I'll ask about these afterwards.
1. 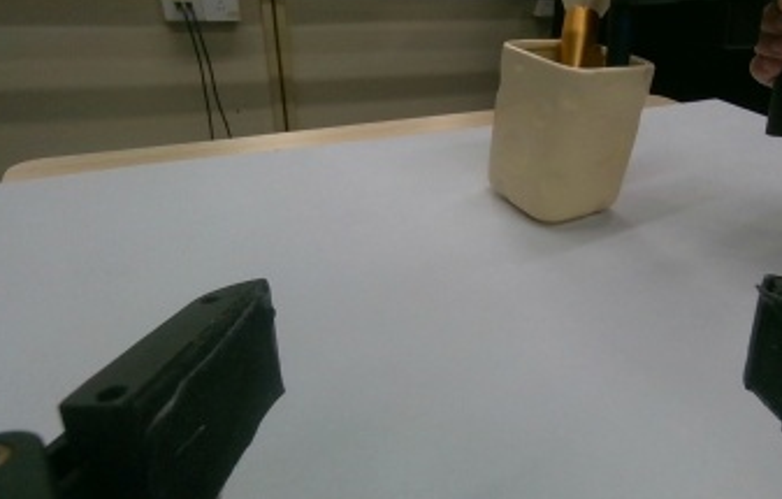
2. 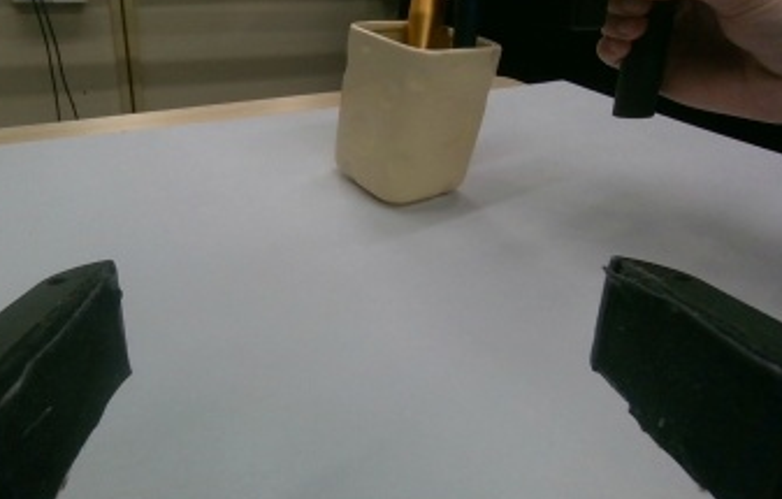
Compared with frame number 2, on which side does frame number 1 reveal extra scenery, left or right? left
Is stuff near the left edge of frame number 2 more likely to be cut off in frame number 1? no
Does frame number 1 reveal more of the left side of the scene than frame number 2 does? yes
